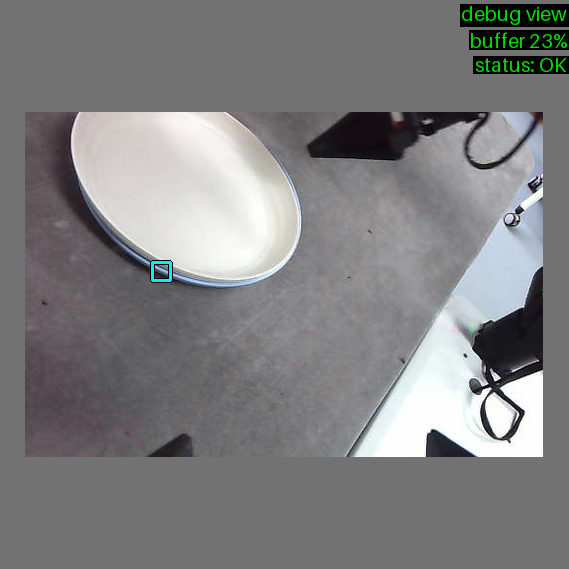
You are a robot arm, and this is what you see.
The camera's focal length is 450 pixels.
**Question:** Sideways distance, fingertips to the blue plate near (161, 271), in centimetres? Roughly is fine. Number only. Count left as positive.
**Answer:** +12

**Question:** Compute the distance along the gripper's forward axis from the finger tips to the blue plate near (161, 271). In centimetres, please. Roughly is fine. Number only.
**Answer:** 26

